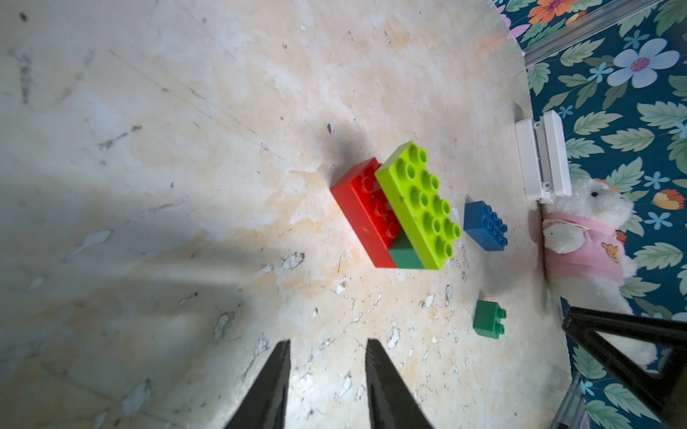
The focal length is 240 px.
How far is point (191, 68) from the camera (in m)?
0.112
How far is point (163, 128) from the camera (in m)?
0.102
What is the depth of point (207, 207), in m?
0.109
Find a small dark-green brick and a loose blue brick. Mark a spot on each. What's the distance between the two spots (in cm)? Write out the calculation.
Small dark-green brick: at (488, 323), depth ≈ 24.5 cm
Loose blue brick: at (485, 226), depth ≈ 25.5 cm
Difference across the image ≈ 9.3 cm
Depth difference = 25.5 - 24.5 = 1.0 cm
Total distance = sqrt(difference across the image^2 + depth difference^2) = sqrt(9.3^2 + 1.0^2) = 9.4 cm
